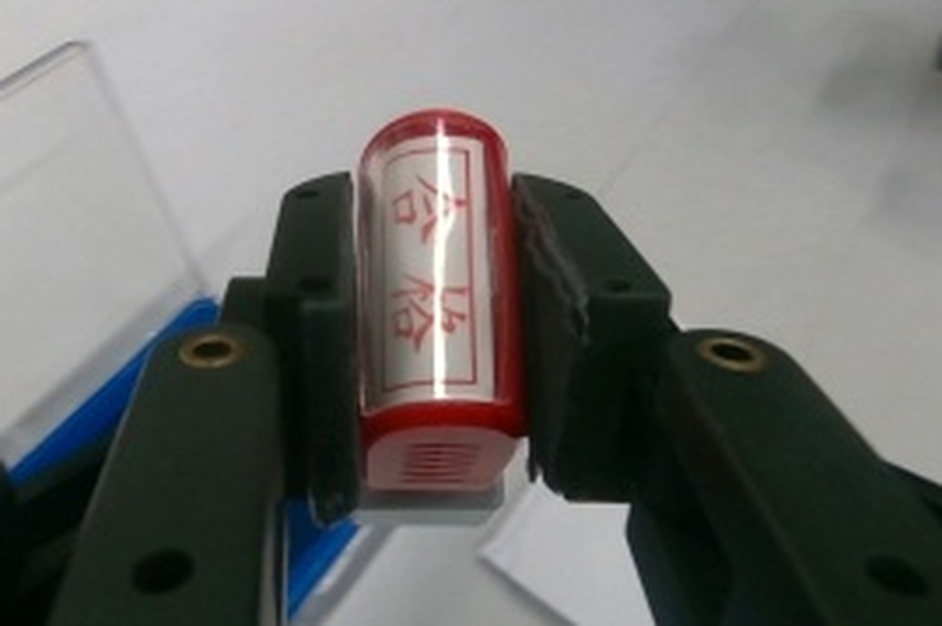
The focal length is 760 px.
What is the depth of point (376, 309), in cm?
10.2
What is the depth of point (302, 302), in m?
0.084
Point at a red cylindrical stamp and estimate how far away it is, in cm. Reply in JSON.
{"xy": [435, 267], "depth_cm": 10.1}
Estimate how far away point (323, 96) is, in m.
0.316
